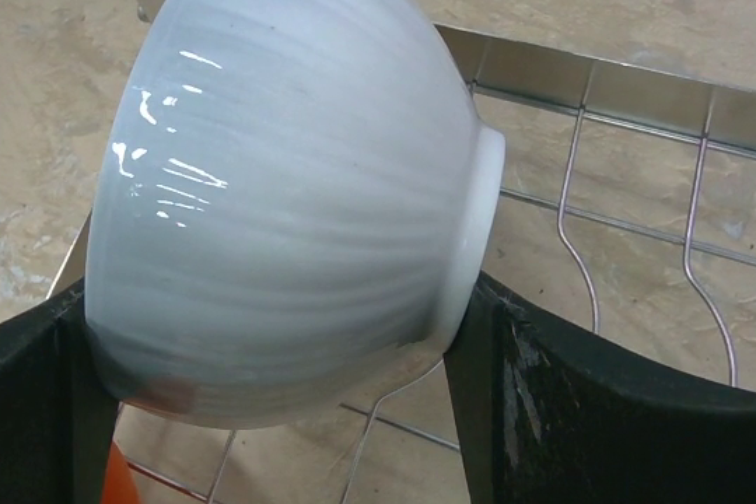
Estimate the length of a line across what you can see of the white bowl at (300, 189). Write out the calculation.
Actual size ≈ 6.7 cm
Edge pixels: (110, 142), (485, 246)
Apparent size = √((485 - 110)² + (246 - 142)²) = 389 px
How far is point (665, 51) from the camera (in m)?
0.26
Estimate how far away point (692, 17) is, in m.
0.27
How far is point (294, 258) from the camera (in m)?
0.10
